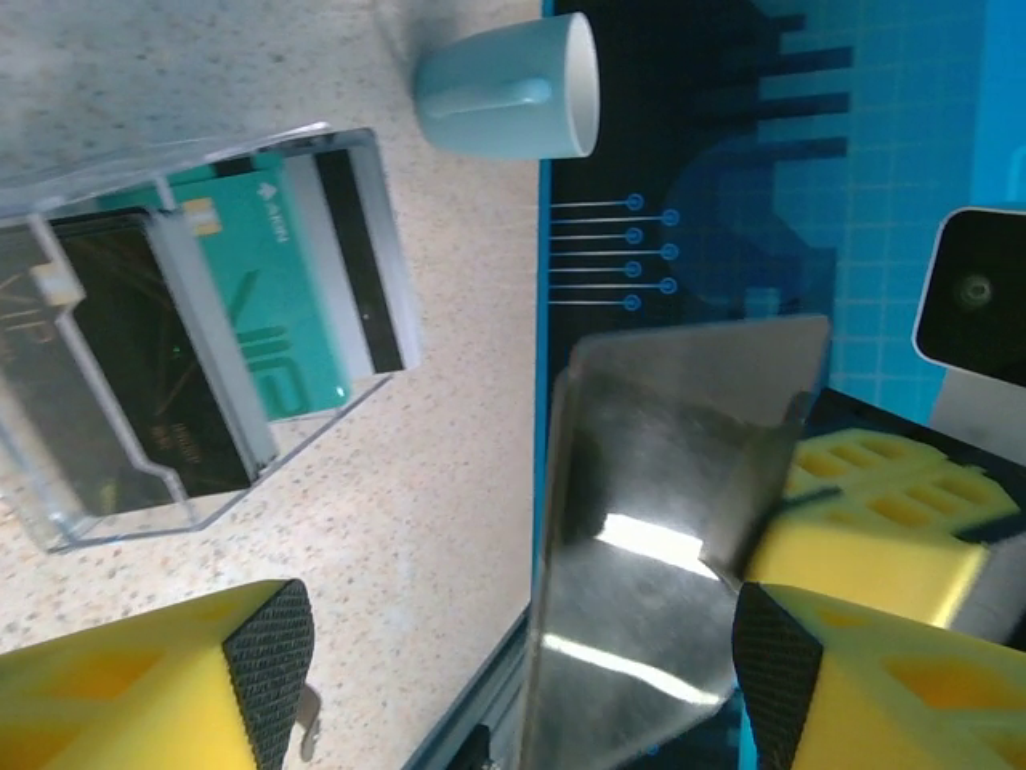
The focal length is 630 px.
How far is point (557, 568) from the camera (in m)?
0.09
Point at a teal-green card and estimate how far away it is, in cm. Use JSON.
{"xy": [273, 297], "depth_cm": 20.6}
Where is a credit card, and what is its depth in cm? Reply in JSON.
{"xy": [674, 530], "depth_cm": 10.4}
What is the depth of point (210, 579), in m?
0.26
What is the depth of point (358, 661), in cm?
36.6
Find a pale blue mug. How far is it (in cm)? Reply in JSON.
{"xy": [513, 81], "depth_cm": 35.7}
